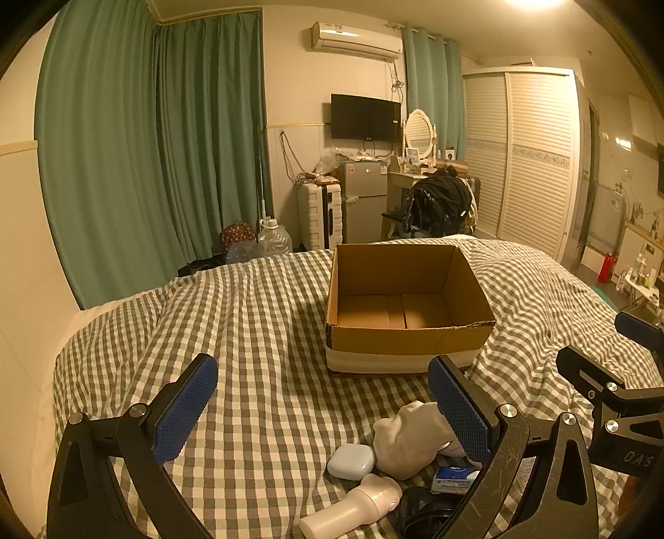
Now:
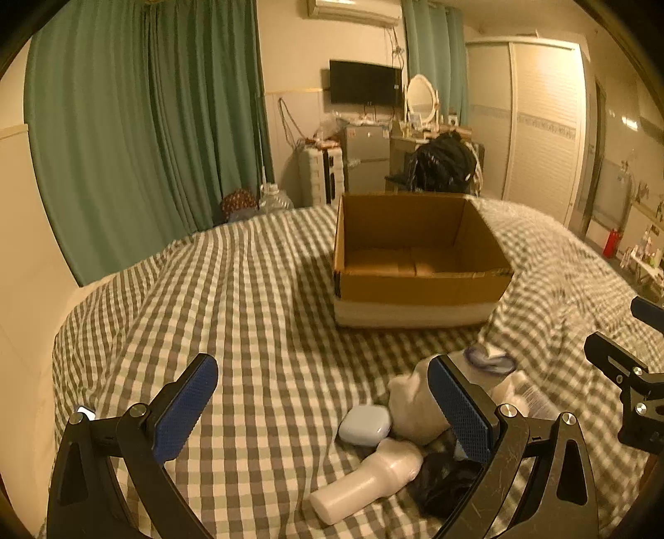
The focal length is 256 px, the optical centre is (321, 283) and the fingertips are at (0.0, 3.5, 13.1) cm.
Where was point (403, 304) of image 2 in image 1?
[389, 354]
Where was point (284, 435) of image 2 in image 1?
[278, 469]
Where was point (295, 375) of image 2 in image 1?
[289, 417]
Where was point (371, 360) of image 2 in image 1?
[359, 403]
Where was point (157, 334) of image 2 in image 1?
[163, 374]
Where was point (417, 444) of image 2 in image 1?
[398, 479]
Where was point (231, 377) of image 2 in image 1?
[231, 417]
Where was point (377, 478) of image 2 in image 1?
[360, 508]
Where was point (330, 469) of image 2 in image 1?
[319, 499]
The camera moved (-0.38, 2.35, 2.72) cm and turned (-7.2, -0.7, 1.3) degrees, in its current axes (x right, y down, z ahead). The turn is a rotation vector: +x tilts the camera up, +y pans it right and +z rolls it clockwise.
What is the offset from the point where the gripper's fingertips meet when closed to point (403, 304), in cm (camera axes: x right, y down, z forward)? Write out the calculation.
Same point in image 1: (389, 354)
Lens distortion: too large to triangulate
Estimated depth ≈ 27.6 cm
Right of the camera ≈ 9.1 cm
Down from the camera ≈ 2.4 cm
Offset = (right, down, depth) - fingertips = (9.1, 2.4, 27.6) - (0.0, 3.5, 13.1) = (9.1, -1.1, 14.5) cm
Between the fingers? no
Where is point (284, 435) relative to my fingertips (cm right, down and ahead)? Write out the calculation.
Same point in image 1: (278, 469)
Lens distortion: too large to triangulate
Estimated depth ≈ 18.9 cm
Right of the camera ≈ -3.2 cm
Down from the camera ≈ 13.0 cm
Offset = (right, down, depth) - fingertips = (-3.2, 13.0, 18.9) - (0.0, 3.5, 13.1) = (-3.2, 9.5, 5.8) cm
Between the fingers? no
